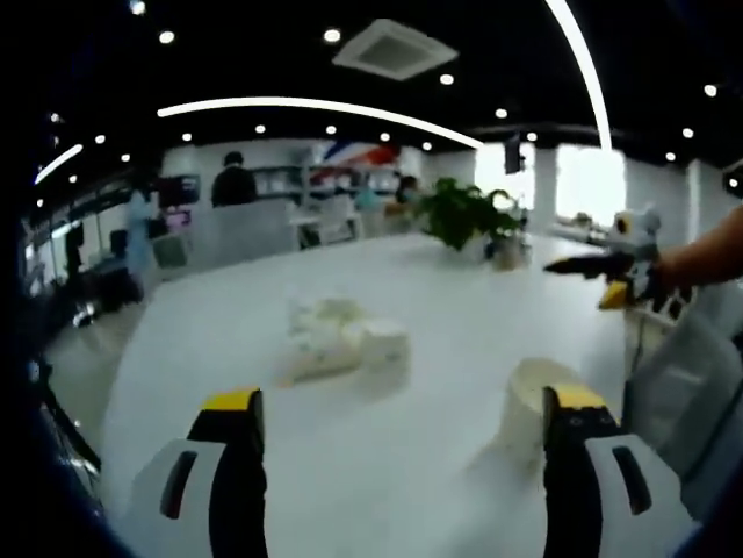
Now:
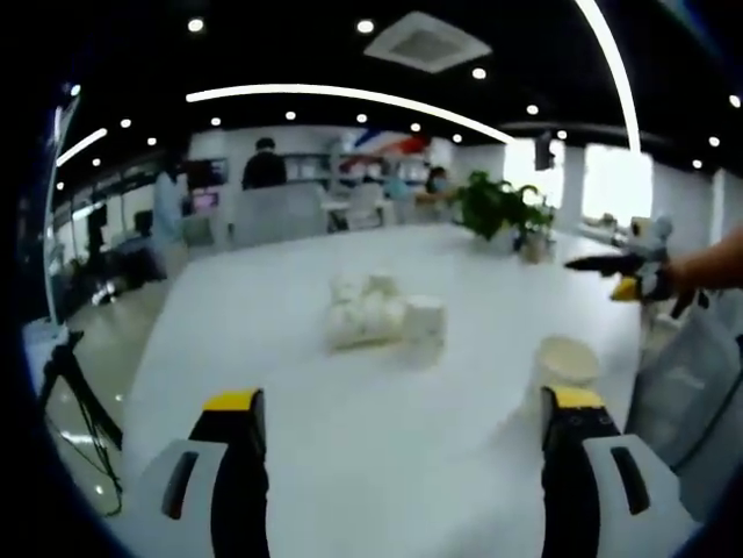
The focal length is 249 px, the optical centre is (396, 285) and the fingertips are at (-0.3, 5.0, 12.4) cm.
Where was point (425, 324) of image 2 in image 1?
[385, 351]
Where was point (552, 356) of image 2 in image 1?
[527, 382]
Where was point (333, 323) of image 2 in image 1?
[292, 351]
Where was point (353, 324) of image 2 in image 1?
[310, 353]
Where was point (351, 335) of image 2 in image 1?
[309, 364]
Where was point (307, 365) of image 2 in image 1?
[268, 396]
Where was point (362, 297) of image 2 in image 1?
[321, 322]
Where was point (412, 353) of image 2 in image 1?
[376, 381]
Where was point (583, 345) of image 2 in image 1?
[560, 367]
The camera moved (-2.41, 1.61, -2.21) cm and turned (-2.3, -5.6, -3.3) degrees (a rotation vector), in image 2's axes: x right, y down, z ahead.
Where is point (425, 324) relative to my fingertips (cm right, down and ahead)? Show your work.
Same point in image 1: (385, 351)
Lens distortion: small
With the camera's turn undone = (385, 351) rotated by (2.3, 5.6, 3.3) degrees = (406, 340)
Shift in x = 406 - 425 = -19 px
Pixels from centre = 406 - 396 = 10 px
Depth = (focal length * move right - pixels from centre * move ahead) / shift = (249 * (-2.41) - 10 * (-2.21)) / (-19) = (-600.09 - (-22.1)) / (-19) = -577.99 / (-19) = 30.4 cm
Right of the camera = (x - centre x) * depth / focal length = (425 - 396) * 30.4 / 249 = 3.5 cm
Down from the camera = (y - centre y) * depth / focal length = (324 - 285) * 30.4 / 249 = 4.8 cm
Offset = (right, down, depth) - fingertips = (3.5, 4.8, 30.4) - (-0.3, 5.0, 12.4) = (3.8, -0.2, 18.0) cm
If I closed now, would that point be between the fingertips? no
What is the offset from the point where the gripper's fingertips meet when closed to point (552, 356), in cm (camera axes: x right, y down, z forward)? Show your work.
Same point in image 1: (527, 382)
Lens distortion: too large to triangulate
Depth ~ 20.0 cm
Right of the camera ~ 15.2 cm
Down from the camera ~ 6.9 cm
Offset = (right, down, depth) - fingertips = (15.2, 6.9, 20.0) - (-0.3, 5.0, 12.4) = (15.5, 1.9, 7.6) cm
If I closed now, would that point be between the fingertips? no
